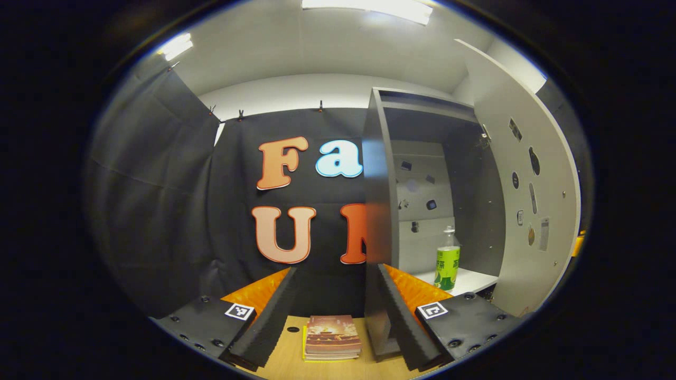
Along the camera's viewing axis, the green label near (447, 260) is 32 cm out.
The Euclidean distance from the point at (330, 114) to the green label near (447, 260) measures 96 cm.
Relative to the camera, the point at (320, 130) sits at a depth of 86 cm.
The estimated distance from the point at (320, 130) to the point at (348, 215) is 54 cm.
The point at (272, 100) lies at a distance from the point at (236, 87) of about 81 cm.
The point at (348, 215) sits 71 cm from the camera.
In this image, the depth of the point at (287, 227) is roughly 72 cm.
